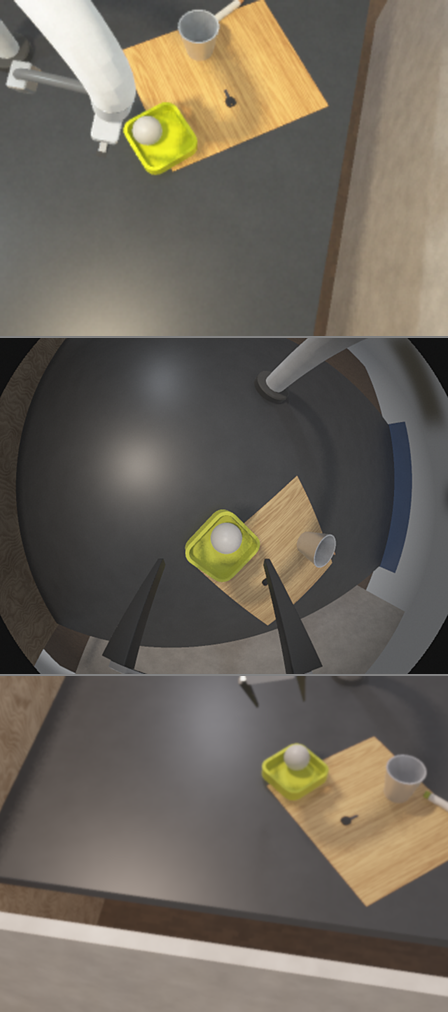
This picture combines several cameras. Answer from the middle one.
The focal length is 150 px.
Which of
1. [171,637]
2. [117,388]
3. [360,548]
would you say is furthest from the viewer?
[360,548]

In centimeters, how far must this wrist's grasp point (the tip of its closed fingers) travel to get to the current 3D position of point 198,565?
15.8

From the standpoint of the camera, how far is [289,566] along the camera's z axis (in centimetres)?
36.7

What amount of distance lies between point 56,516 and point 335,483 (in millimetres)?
742

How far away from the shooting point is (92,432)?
21.0 cm

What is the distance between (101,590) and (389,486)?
1.400m

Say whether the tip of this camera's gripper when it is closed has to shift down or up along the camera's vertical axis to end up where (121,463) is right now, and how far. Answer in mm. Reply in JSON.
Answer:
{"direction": "up", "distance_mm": 133}

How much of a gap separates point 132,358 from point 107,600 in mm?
590

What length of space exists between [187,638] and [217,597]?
18.7 cm

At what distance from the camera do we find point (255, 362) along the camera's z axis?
0.274m

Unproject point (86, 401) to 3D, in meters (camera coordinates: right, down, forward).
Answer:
(-0.308, -0.234, 0.189)

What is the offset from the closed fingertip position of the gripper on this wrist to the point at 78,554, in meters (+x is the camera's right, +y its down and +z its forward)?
(-0.321, 0.058, 0.094)

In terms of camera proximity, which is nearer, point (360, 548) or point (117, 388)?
point (117, 388)

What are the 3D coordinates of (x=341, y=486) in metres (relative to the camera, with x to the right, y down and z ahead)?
(0.373, -0.064, 0.392)

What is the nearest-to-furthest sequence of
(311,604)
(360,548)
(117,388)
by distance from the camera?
(117,388)
(311,604)
(360,548)

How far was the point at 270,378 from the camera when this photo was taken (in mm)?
248

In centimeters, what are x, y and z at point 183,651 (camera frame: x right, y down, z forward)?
(-18.7, 67.4, 47.5)

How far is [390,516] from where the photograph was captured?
0.611 m

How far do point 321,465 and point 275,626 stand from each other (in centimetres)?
53.6

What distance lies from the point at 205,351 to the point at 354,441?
1.888 ft

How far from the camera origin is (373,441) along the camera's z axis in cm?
45.4

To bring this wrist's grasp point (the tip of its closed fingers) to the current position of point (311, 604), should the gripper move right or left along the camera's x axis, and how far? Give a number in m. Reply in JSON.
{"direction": "right", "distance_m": 0.339}

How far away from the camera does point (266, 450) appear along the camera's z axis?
31.0 centimetres

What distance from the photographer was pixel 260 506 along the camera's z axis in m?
0.321

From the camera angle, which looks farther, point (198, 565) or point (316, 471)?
point (316, 471)

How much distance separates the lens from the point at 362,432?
41.6 centimetres
